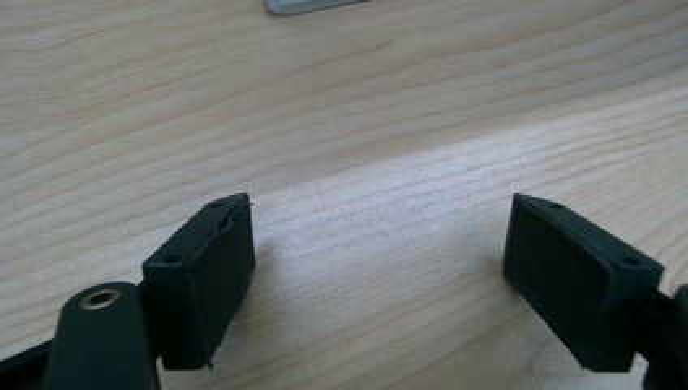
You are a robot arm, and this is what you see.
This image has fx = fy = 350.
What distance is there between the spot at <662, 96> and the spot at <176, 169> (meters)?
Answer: 0.185m.
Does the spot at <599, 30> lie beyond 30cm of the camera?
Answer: No.
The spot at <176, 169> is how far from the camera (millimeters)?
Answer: 121mm.
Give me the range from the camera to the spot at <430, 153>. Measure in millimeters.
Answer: 124mm.
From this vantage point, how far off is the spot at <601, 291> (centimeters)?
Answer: 6.0cm.
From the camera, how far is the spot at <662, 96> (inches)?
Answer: 5.4in.
